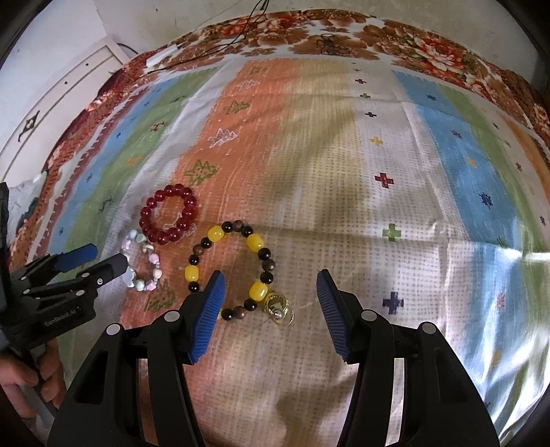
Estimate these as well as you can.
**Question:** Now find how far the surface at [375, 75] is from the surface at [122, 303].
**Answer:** ~51.3 centimeters

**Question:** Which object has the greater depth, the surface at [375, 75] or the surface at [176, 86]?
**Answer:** The surface at [176, 86], by depth.

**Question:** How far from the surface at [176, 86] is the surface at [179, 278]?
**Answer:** The distance is about 44.9 centimeters.

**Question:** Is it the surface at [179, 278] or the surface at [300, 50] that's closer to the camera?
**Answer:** Should be the surface at [179, 278].

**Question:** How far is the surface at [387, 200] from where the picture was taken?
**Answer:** The surface at [387, 200] sits about 16.7 centimeters away.

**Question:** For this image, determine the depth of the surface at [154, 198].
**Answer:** Roughly 21.0 centimeters.

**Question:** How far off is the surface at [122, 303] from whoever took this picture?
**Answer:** 15.9 centimeters from the camera.

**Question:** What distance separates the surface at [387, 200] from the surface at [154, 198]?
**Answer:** Somewhere around 23.9 centimeters.

